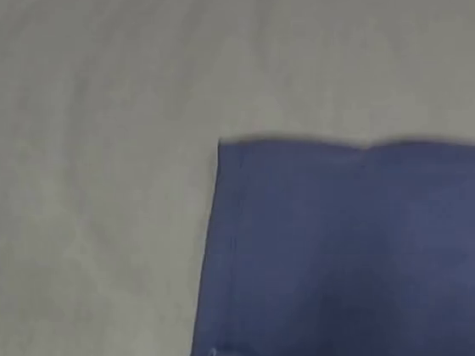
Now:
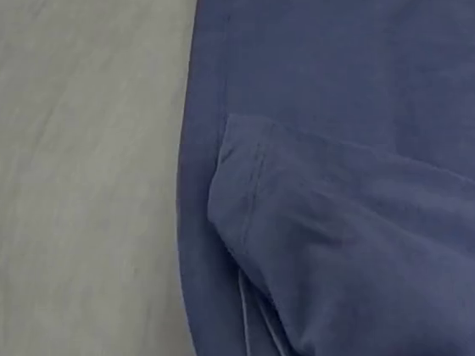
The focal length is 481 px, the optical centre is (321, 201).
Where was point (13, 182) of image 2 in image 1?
out of view
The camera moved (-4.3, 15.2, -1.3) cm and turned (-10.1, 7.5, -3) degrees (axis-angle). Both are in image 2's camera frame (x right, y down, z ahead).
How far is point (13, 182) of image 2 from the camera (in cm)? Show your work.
Match in image 1: out of view, so can't triangulate
Estimated depth ~ 19.4 cm
